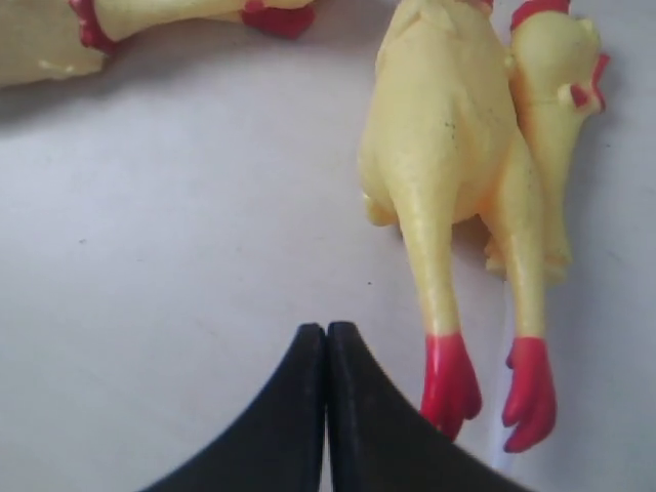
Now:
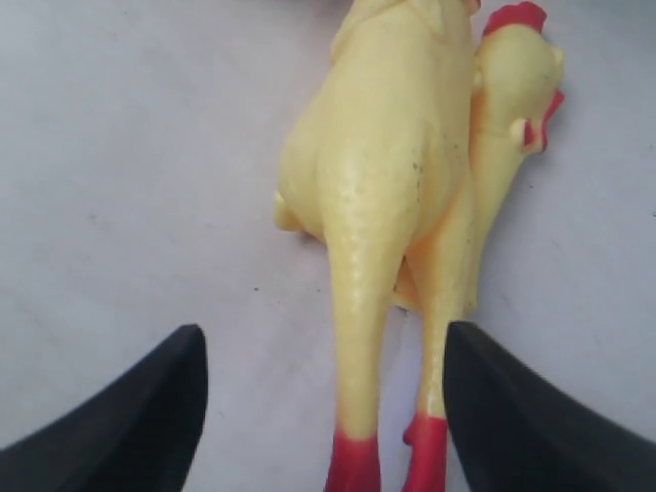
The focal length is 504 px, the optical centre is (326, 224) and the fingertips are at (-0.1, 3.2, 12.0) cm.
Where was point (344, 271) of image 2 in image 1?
[406, 212]
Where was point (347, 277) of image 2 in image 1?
[409, 214]
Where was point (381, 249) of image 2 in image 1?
[432, 188]
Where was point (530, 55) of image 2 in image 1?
[557, 31]
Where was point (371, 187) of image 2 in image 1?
[414, 148]
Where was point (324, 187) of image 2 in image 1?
[381, 161]
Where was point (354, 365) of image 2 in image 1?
[428, 279]
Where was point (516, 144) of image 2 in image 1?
[566, 105]
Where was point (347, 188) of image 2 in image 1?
[395, 153]
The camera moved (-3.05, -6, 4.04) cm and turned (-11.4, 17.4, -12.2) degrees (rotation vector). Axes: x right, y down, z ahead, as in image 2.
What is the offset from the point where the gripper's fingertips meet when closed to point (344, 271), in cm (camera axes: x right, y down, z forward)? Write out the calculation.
Same point in image 1: (406, 212)
Lens distortion: small
Corrected for the turn = (406, 212) rotated by (11.4, -17.4, 12.2) degrees = (264, 111)
Disparity in y = 111 - 271 = -160 px
Pixels from centre = 111 - 224 = -113 px
Depth = (focal length * move down - pixels from centre * move ahead) / disparity = (504 * (-6) - (-113) * 4.04) / (-160) = (-3024 - (-456.52)) / (-160) = -2567.48 / (-160) = 16.0 cm
Right of the camera = (x - centre x) * depth / focal length = (344 - 326) * 16.0 / 504 = 0.6 cm
Down from the camera = (y - centre y) * depth / focal length = (271 - 224) * 16.0 / 504 = 1.5 cm
Offset = (right, down, depth) - fingertips = (0.6, 1.5, 16.0) - (-0.1, 3.2, 12.0) = (0.7, -1.7, 4.0) cm
Between the fingers? no
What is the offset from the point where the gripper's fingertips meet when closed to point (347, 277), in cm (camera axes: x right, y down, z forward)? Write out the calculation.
Same point in image 1: (409, 214)
Lens distortion: small
Corrected for the turn = (409, 214) rotated by (11.4, -17.4, 12.2) degrees = (267, 114)
Disparity in y = 114 - 277 = -163 px
Pixels from centre = 114 - 224 = -110 px
Depth = (focal length * move down - pixels from centre * move ahead) / disparity = (504 * (-6) - (-110) * 4.04) / (-163) = (-3024 - (-444.4)) / (-163) = -2579.6 / (-163) = 15.8 cm
Right of the camera = (x - centre x) * depth / focal length = (347 - 326) * 15.8 / 504 = 0.7 cm
Down from the camera = (y - centre y) * depth / focal length = (277 - 224) * 15.8 / 504 = 1.7 cm
Offset = (right, down, depth) - fingertips = (0.7, 1.7, 15.8) - (-0.1, 3.2, 12.0) = (0.8, -1.5, 3.8) cm
Between the fingers? no
